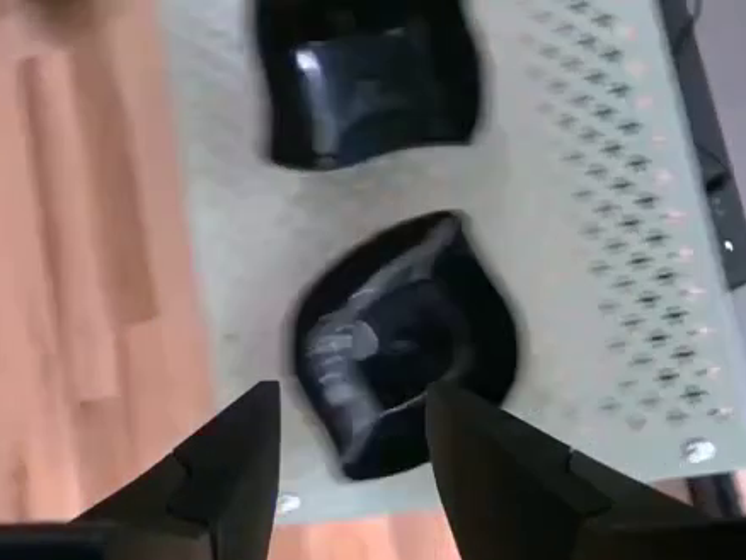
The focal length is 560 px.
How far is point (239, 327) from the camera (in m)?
0.252
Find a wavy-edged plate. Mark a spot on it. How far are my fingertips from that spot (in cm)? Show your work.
Where the fingertips would meet: at (363, 401), depth ≈ 10.9 cm
Wavy-edged plate: at (409, 341), depth ≈ 22.6 cm
Forward = object depth − fingertip depth = 22.6 − 10.9 = 11.7 cm
Right of the fingertips ≈ 3.0 cm
Down from the fingertips ≈ -0.5 cm
Straight-line distance = √(forward² + right² + down²) = √(11.7² + 3.0² + (-0.5)²) = 12.1 cm
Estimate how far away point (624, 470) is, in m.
0.220
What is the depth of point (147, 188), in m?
0.415
